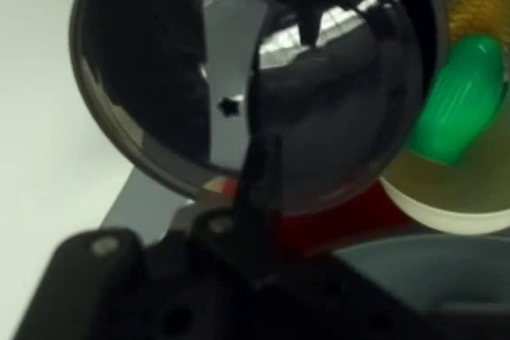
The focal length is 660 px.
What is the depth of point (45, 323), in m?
0.091
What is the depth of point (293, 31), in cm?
18.6
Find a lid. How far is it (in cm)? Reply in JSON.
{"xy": [243, 33], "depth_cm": 18.7}
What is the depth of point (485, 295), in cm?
33.9
